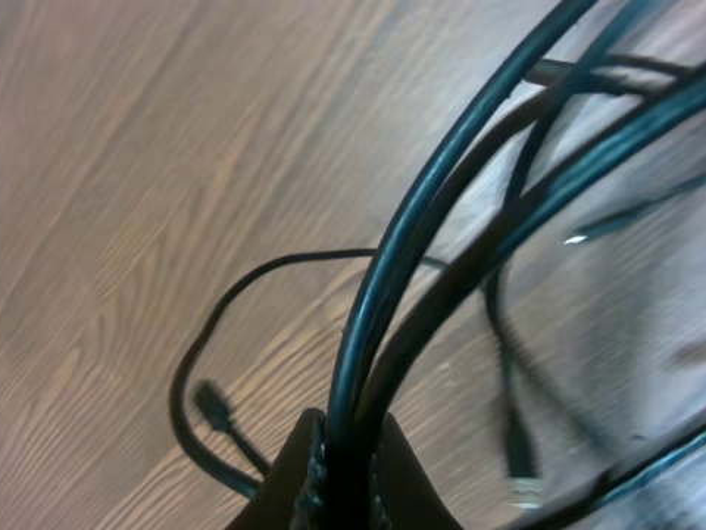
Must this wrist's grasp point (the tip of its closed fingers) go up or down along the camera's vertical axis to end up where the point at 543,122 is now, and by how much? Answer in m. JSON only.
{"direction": "up", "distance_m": 0.111}

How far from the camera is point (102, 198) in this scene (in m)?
0.382

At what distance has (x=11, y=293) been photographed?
0.431 metres

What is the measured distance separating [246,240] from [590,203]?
216 millimetres

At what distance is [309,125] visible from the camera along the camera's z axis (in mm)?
309

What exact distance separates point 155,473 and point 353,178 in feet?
0.912

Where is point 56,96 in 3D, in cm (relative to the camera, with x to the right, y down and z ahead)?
(-24.7, -14.1, 39.7)

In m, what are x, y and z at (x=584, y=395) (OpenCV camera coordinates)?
(0.125, 0.070, 0.255)

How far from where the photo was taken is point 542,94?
0.843ft

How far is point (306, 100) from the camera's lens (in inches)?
12.17

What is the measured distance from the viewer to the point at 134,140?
36.7 cm

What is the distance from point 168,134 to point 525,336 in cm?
28.4

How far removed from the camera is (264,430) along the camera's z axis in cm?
33.3

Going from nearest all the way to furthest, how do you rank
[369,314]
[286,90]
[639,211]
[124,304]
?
[369,314] → [639,211] → [286,90] → [124,304]

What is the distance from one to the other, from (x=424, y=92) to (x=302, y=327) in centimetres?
16.6

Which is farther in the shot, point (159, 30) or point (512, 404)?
point (159, 30)

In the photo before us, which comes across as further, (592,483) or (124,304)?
(124,304)

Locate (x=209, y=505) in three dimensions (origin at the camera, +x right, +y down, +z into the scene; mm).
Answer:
(-107, 180, 355)

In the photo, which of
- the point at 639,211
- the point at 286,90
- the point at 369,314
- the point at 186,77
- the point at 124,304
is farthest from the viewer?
the point at 124,304

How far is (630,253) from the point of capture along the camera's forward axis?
244mm

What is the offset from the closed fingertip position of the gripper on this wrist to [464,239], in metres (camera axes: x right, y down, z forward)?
(0.065, -0.049, 0.181)

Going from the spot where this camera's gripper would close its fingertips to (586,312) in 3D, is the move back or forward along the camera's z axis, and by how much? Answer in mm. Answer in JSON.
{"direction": "forward", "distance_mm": 158}

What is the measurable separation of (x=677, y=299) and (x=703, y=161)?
69 mm

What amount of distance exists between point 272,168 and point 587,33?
19.9cm

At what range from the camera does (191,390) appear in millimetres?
356

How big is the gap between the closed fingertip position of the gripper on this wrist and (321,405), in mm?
230
